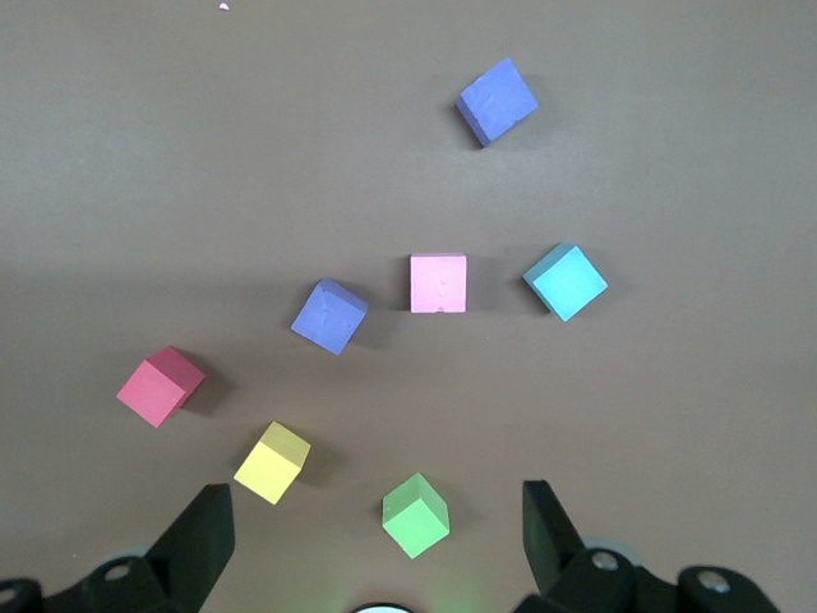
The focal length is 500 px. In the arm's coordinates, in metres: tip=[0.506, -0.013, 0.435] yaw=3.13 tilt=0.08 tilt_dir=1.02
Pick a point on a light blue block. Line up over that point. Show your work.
Light blue block: at (566, 281)
Going straight down, the gripper lands at: (412, 299)
Error right in the picture ≈ 0.166 m
Error up in the picture ≈ 0.018 m
Picture right, in the arm's axes = (cos(yaw), sin(yaw)) = (cos(3.13), sin(3.13)) = (-1.000, 0.012)
Picture up, in the arm's axes = (-sin(yaw), cos(yaw)) = (-0.012, -1.000)
Move = error right × picture right + error up × picture up = 0.166 × (-1.000, 0.012) + 0.018 × (-0.012, -1.000) = (-0.166, -0.016) m
Target = tip + move = (0.506, -0.013) + (-0.166, -0.016) = (0.340, -0.029) m
Distance to move = √((-0.166)² + (-0.016)²) = 0.167 m
Lined up to begin with (within 0.02 m)? 0.167 ≥ 0.02, so no
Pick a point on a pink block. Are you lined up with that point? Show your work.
Pink block: at (438, 282)
Going straight down, the gripper lands at: (412, 299)
Error right in the picture ≈ 0.029 m
Error up in the picture ≈ 0.017 m
Picture right, in the arm's axes = (cos(yaw), sin(yaw)) = (cos(3.13), sin(3.13)) = (-1.000, 0.012)
Picture up, in the arm's axes = (-sin(yaw), cos(yaw)) = (-0.012, -1.000)
Move = error right × picture right + error up × picture up = 0.029 × (-1.000, 0.012) + 0.017 × (-0.012, -1.000) = (-0.029, -0.017) m
Target = tip + move = (0.506, -0.013) + (-0.029, -0.017) = (0.477, -0.030) m
Distance to move = √((-0.029)² + (-0.017)²) = 0.034 m
Lined up (within 0.02 m)? 0.034 ≥ 0.02, so no
